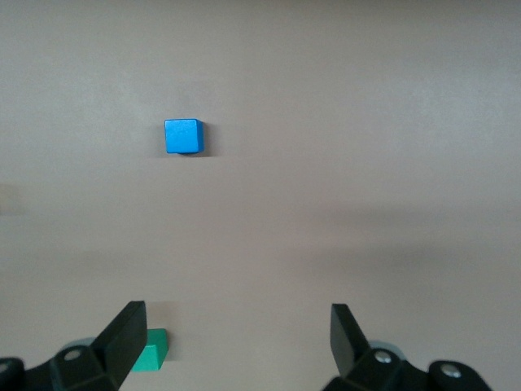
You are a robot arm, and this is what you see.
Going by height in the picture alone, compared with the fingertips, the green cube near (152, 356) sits lower.
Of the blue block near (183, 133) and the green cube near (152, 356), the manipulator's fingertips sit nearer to the blue block.
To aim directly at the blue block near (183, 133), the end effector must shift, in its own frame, up.
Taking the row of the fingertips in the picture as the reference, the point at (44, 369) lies below it.
